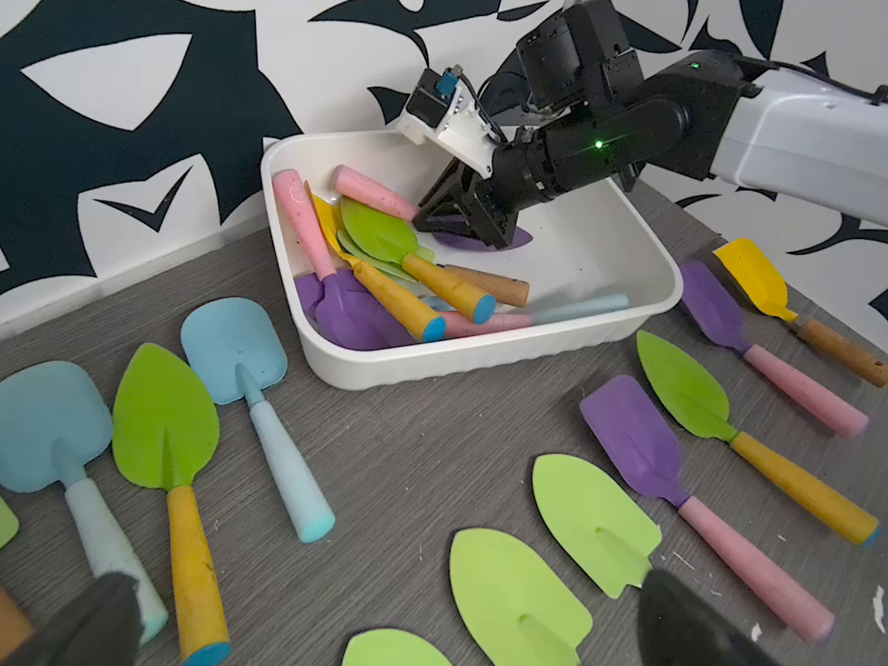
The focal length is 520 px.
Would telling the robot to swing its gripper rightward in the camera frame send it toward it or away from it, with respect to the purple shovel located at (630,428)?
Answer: toward it
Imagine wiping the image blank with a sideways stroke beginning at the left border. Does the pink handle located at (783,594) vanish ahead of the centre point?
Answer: no
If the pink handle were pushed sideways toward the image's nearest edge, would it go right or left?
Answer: right
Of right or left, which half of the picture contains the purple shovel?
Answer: right
